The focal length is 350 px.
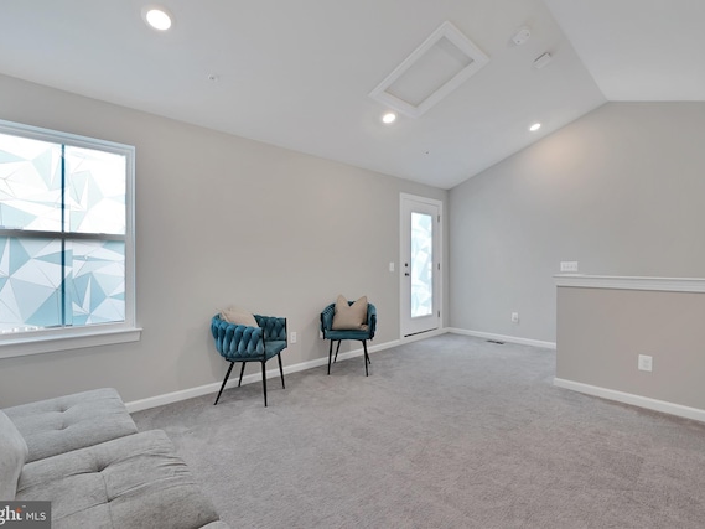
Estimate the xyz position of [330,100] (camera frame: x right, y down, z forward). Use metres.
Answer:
(-0.20, -1.48, 3.16)

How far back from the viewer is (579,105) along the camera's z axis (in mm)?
4150

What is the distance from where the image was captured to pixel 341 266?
427 centimetres

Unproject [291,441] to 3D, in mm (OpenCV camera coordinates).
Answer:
(-405, 1192, 2354)

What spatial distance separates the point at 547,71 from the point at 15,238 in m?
4.65

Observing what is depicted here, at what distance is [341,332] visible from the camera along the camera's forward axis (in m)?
3.72

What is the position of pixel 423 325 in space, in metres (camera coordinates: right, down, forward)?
(1.10, 0.94, 5.37)

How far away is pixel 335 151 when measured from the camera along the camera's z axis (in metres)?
4.01

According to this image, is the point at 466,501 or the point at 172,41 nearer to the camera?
the point at 466,501

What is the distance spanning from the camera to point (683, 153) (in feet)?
12.4

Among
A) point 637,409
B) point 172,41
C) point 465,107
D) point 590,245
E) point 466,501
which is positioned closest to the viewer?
point 466,501

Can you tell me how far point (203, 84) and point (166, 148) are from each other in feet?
2.13

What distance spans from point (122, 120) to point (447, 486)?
3.40m

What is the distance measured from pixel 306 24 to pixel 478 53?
59.2 inches

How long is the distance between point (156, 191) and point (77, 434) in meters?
1.98

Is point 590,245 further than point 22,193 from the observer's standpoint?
Yes

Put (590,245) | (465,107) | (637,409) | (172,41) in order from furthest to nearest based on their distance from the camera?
(590,245) > (465,107) > (637,409) > (172,41)

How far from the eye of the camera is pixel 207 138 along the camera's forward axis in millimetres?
3210

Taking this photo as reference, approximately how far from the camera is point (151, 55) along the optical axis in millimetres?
2363

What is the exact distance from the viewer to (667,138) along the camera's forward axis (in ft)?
12.7

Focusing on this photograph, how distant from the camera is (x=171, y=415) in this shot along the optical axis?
108 inches

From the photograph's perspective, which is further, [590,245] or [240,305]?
[590,245]

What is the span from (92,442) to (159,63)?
2.35 metres
